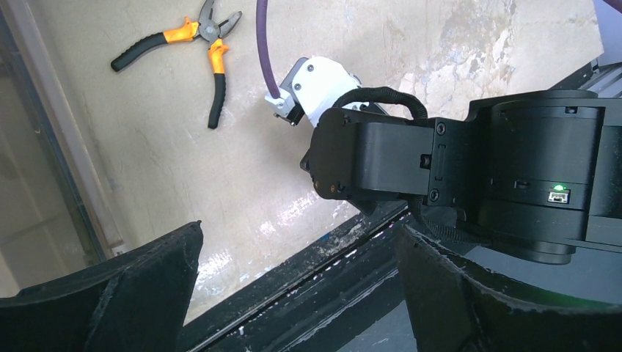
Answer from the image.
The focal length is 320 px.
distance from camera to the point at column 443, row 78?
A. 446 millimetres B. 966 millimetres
A.

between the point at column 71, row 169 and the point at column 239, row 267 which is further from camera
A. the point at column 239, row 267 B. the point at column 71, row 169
A.

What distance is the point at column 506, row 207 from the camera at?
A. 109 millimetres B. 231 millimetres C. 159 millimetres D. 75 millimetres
C.

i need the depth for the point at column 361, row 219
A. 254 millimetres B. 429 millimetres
B.

